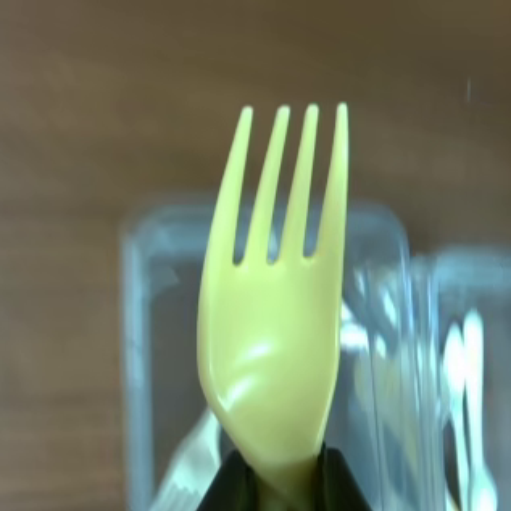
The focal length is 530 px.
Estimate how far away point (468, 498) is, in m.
0.367
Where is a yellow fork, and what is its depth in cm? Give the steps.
Pixel: (271, 302)
Opposite edges: (198, 305), (338, 312)
Size in the image = √((338 - 198)² + (312 - 305)²) = 140 px
Physical size ≈ 2.3 cm
Distance = focal length × physical size / size in the image = 530 × 2.3 / 140 = 8.7 cm
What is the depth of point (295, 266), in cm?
8.6
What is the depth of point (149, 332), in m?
0.298
